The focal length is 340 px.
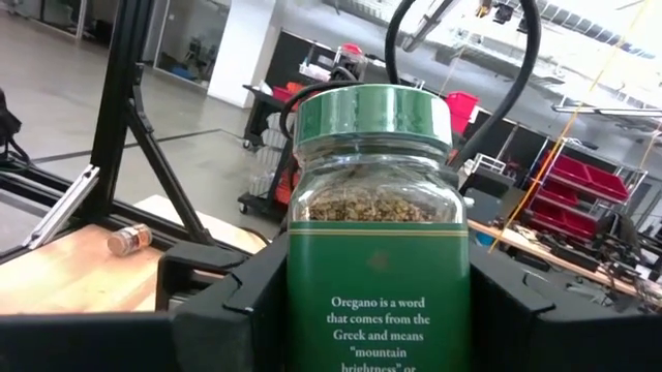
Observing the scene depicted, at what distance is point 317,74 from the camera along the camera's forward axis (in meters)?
2.414

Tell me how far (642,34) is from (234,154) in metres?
4.304

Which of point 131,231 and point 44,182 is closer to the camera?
point 131,231

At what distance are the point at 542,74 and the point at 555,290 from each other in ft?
15.828

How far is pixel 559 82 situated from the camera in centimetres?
402.1

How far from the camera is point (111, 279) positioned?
0.488 metres

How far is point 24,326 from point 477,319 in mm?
83

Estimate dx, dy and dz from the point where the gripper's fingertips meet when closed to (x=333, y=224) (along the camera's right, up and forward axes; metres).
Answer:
(-0.010, 0.010, -0.036)

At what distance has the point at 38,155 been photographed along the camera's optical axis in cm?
232.8

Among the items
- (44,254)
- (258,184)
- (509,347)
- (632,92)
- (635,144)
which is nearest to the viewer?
(509,347)

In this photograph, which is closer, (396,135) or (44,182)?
(396,135)

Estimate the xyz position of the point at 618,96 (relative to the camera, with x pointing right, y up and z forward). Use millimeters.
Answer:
(3436, 1093, 3954)

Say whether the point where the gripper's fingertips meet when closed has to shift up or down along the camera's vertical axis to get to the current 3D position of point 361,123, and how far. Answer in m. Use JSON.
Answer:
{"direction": "up", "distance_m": 0.033}

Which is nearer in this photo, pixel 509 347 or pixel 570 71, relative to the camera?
pixel 509 347

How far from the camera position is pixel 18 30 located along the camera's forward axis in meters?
5.414

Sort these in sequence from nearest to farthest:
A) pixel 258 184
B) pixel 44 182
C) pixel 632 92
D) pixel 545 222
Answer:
1. pixel 44 182
2. pixel 258 184
3. pixel 545 222
4. pixel 632 92

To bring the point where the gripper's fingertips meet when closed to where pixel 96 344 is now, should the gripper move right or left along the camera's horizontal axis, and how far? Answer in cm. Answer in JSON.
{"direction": "left", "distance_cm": 3.5}

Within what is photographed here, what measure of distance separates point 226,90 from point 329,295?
5822 millimetres

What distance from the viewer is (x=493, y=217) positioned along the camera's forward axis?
6.692 feet

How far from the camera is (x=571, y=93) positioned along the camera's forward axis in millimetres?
4055

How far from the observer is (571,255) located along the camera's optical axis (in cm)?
203.0

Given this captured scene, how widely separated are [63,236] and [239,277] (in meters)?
0.625

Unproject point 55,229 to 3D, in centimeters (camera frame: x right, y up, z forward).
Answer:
(-43.3, -6.7, 51.2)

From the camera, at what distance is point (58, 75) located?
418.5cm

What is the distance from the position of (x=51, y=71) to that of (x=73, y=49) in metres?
1.542

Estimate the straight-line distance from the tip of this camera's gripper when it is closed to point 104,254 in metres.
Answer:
0.572

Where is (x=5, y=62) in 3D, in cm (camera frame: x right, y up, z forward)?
(-387.1, 147.8, 390.1)
